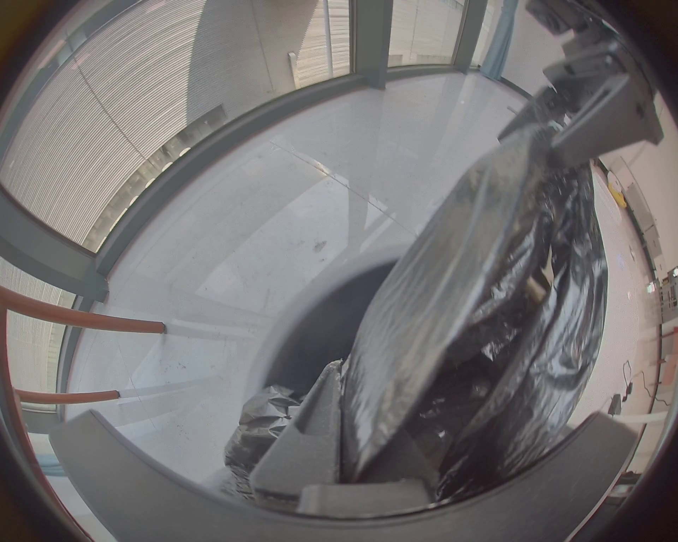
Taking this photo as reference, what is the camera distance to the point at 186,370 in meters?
0.30

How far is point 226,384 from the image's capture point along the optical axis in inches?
11.62

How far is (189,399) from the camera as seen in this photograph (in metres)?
0.28
